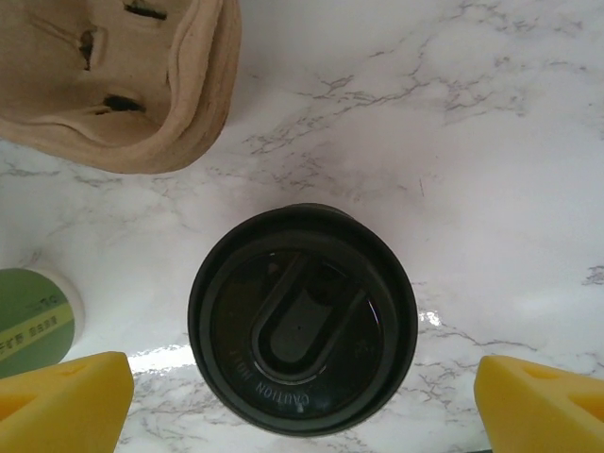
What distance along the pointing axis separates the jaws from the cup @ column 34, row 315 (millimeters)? 83 mm
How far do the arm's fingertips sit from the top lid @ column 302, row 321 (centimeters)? 3.6 cm
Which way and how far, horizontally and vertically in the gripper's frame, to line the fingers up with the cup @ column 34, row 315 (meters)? 0.140 m to the left and 0.048 m down
